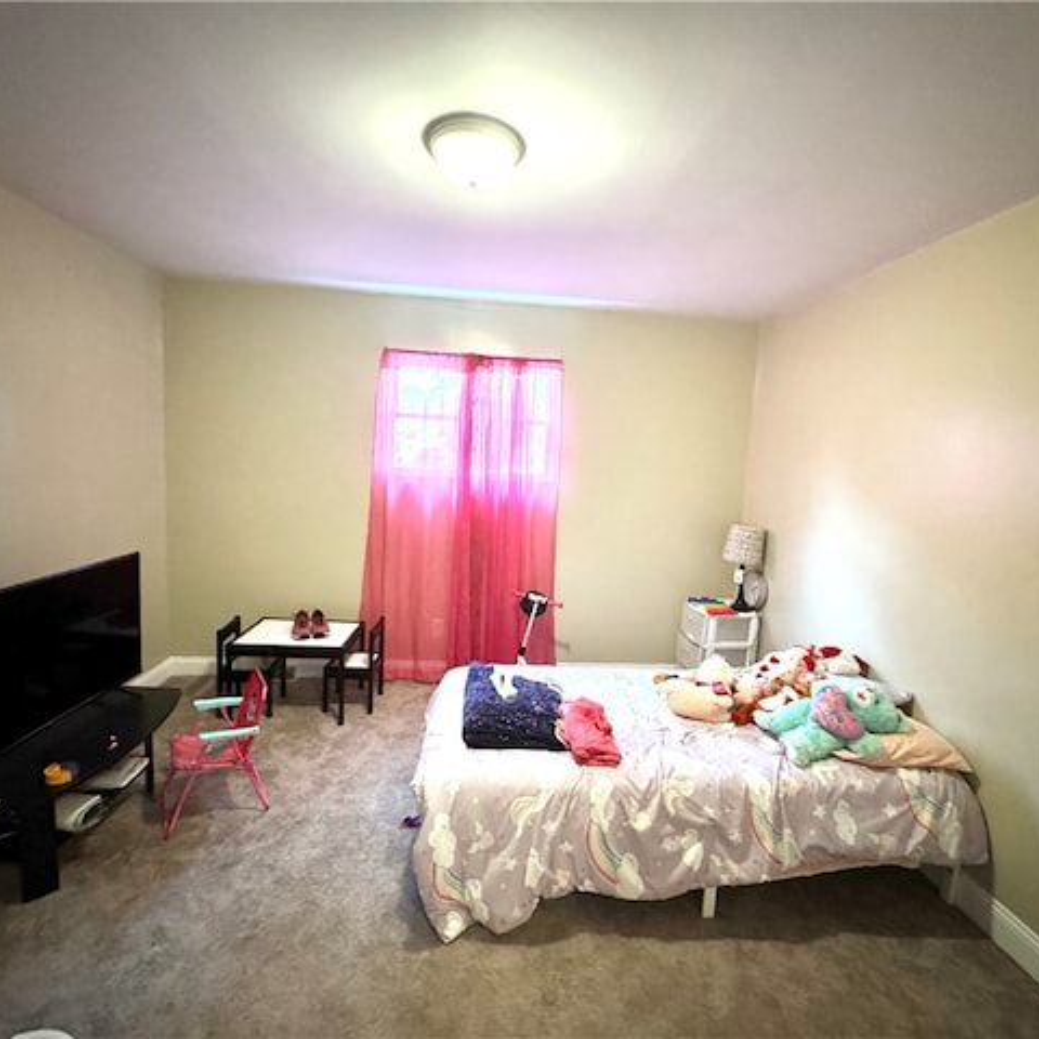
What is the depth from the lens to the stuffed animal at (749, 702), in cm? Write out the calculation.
Opposite edges: (748, 673), (746, 725)
Actual span across the line of sight ≈ 23.1 cm
Span in pixels = √((748 − 746)² + (725 − 673)²) = 52 px
Focal length ≈ 550 px
Distance = focal length × actual span ÷ span in pixels = 550 × 23.1 ÷ 52 = 244.3 cm
